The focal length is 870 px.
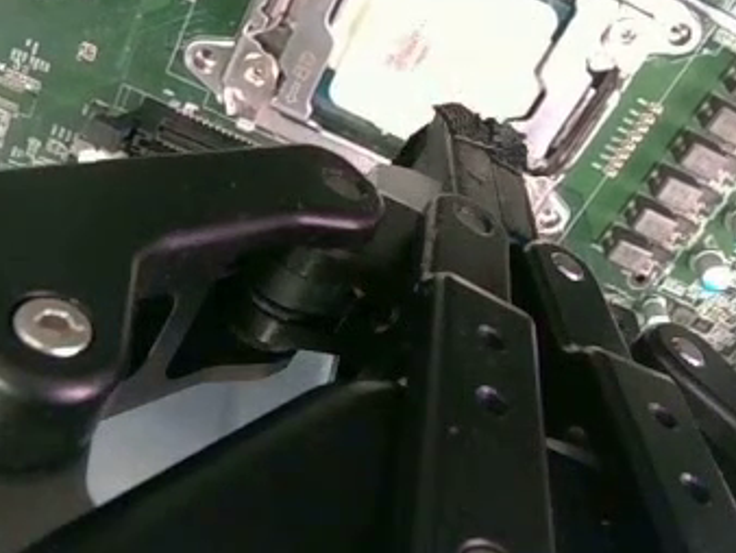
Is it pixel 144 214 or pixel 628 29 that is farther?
pixel 628 29

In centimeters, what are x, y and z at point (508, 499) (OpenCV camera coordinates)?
(1.2, 1.8, 7.2)

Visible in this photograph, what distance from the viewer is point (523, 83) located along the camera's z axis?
0.625 ft

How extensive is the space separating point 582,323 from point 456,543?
5.2 centimetres

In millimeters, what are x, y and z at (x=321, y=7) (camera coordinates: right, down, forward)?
(-10, -58, 184)

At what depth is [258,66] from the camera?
0.195 meters

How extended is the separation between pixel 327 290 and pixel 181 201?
0.080 ft

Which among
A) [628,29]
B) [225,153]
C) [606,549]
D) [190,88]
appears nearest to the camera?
[606,549]

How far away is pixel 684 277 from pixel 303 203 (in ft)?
0.515

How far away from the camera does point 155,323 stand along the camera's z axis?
0.094 meters

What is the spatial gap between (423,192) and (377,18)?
0.071 meters

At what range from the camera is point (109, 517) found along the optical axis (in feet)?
0.212

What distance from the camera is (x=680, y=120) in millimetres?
202

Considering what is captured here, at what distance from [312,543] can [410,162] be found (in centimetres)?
9.1

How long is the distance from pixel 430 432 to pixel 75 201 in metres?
0.040

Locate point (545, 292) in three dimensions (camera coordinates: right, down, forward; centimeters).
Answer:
(2.4, 0.2, 11.6)

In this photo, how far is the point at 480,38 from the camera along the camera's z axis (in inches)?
7.26

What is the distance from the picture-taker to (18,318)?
7.0 cm

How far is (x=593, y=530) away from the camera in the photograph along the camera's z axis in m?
0.084

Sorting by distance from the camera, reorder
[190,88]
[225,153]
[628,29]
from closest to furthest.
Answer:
[225,153] → [628,29] → [190,88]

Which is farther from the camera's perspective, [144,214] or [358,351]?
[358,351]

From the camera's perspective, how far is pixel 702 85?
196 millimetres

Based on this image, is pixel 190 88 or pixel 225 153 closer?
pixel 225 153
